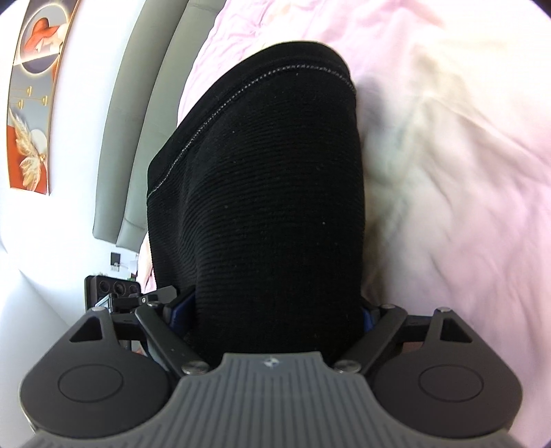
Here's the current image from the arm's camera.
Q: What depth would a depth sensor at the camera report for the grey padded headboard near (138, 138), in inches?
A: approximately 44.0 in
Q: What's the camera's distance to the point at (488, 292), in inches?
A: approximately 3.1 in
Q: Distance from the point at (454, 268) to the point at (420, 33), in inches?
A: approximately 6.2 in
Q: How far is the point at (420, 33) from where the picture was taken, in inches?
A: approximately 4.6 in
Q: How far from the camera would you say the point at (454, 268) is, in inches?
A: approximately 3.8 in
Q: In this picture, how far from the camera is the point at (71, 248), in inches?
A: approximately 65.8 in
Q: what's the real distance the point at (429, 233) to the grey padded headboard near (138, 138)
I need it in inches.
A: approximately 53.0 in
